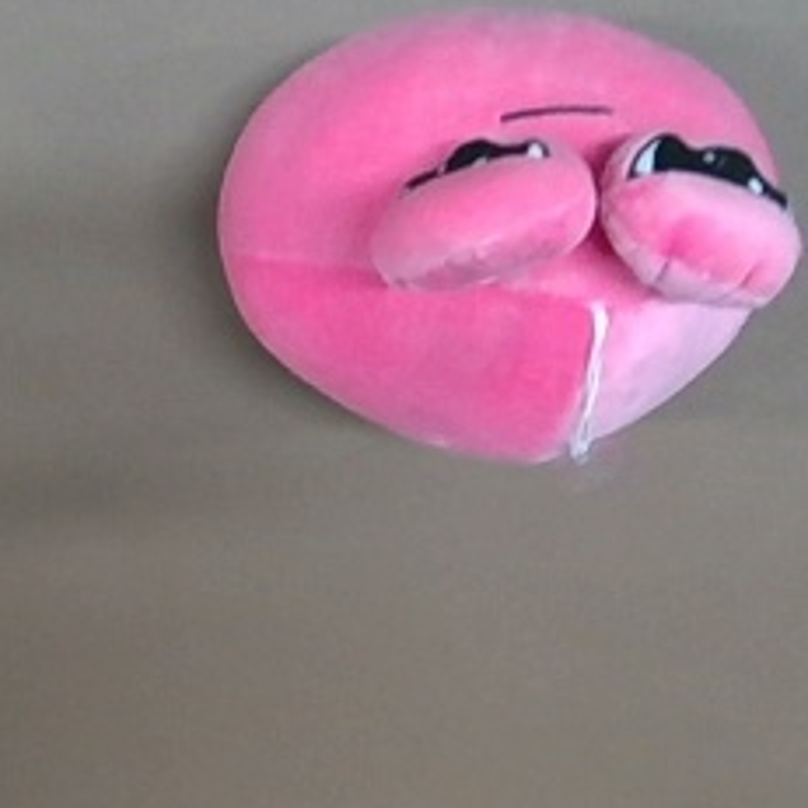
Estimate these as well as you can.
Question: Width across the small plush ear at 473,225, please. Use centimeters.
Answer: 2.9

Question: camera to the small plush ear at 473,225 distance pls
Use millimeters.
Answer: 348

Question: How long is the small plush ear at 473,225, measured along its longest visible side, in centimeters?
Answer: 6.0

